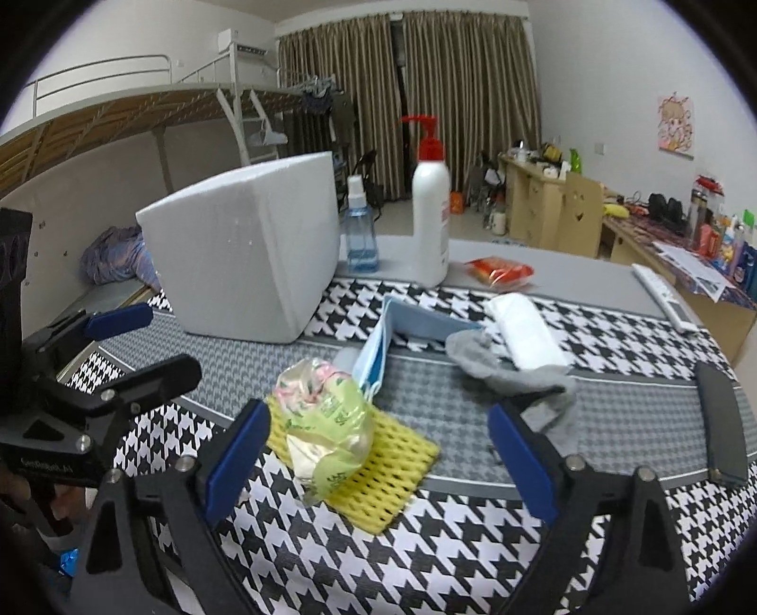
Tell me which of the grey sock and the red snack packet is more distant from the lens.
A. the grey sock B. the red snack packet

B

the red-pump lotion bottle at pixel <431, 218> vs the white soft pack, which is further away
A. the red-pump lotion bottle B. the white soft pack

A

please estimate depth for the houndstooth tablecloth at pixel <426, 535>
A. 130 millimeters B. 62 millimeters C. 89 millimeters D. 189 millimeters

A

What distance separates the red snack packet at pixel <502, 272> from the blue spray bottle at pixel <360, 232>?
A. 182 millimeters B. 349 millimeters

A

